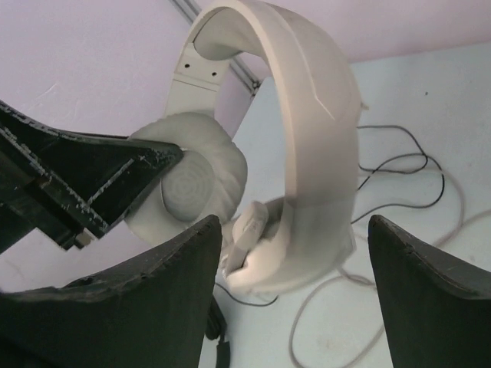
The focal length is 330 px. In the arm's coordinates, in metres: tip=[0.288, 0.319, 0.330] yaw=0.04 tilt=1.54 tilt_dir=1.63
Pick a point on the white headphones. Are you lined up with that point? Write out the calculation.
White headphones: pixel (288, 238)
Spot straight below the gripper: (445, 347)
Gap right in the picture: about -0.017 m
Gap up in the picture: about 0.008 m
Picture right, in the arm's axes = (cos(yaw), sin(yaw)) = (cos(0.04), sin(0.04)) = (0.999, 0.040)
Picture up, in the arm's axes = (-sin(yaw), cos(yaw)) = (-0.040, 0.999)
Move = gap right * picture right + gap up * picture up = -0.017 * (0.999, 0.040) + 0.008 * (-0.040, 0.999) = (-0.017, 0.007) m
Goal = tip + move = (0.288, 0.319) + (-0.017, 0.007) = (0.271, 0.326) m
Distance to move = sqrt((-0.017)^2 + 0.007^2) = 0.018 m
Lined up (within 0.02 m)? 0.018 < 0.02, so yes
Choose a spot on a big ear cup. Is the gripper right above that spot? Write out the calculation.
Big ear cup: pixel (198, 192)
Spot straight below the gripper: (445, 347)
Gap right in the picture: about -0.100 m
Gap up in the picture: about 0.070 m
Picture right, in the arm's axes = (cos(yaw), sin(yaw)) = (cos(0.04), sin(0.04)) = (0.999, 0.040)
Picture up, in the arm's axes = (-sin(yaw), cos(yaw)) = (-0.040, 0.999)
Move = gap right * picture right + gap up * picture up = -0.100 * (0.999, 0.040) + 0.070 * (-0.040, 0.999) = (-0.103, 0.066) m
Goal = tip + move = (0.288, 0.319) + (-0.103, 0.066) = (0.185, 0.385) m
Distance to move = sqrt((-0.103)^2 + 0.066^2) = 0.122 m
Lined up (within 0.02 m)? 0.122 >= 0.02, so no
